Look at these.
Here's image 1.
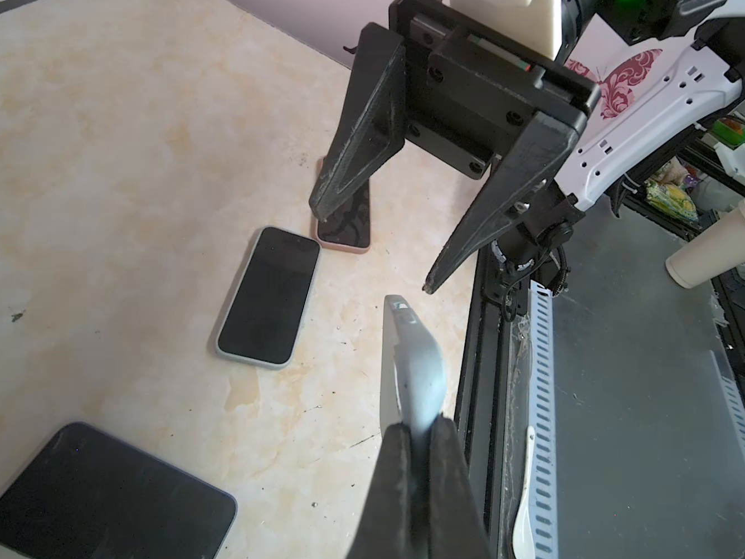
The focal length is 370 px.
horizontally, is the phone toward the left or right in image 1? left
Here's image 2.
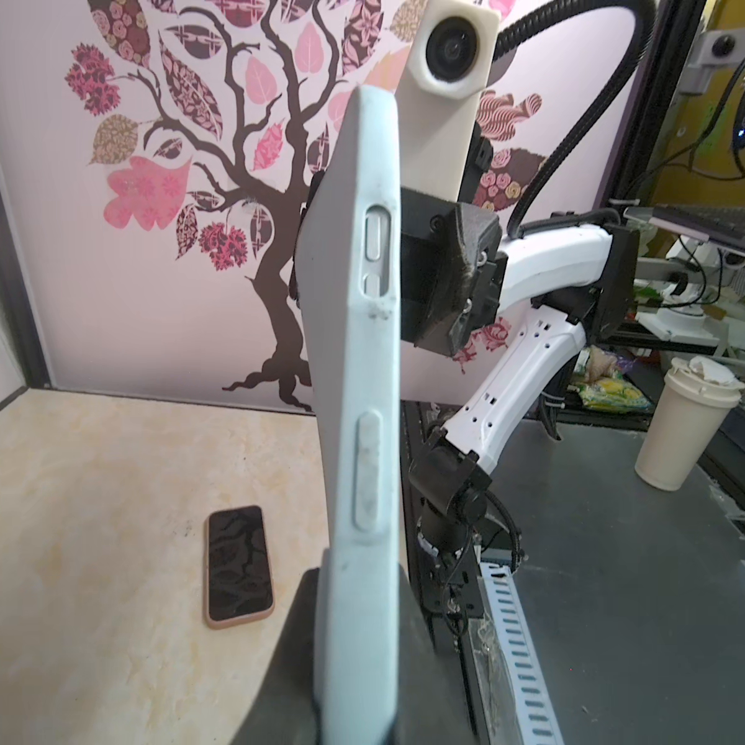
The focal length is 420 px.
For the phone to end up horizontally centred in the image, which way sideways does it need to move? right
